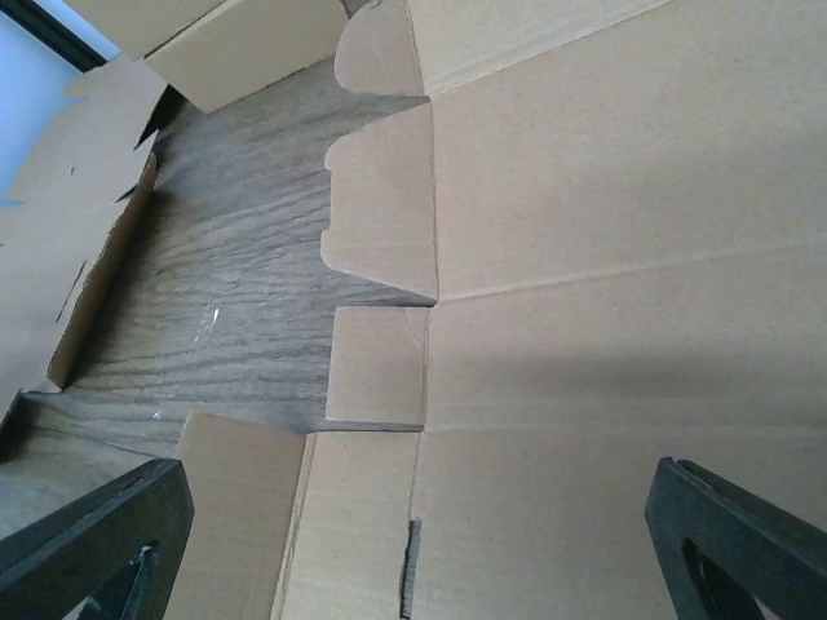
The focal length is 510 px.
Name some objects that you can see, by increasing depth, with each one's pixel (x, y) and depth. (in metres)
1. flattened cardboard box: [617, 229], 0.180 m
2. flattened cardboard box: [84, 185], 0.521 m

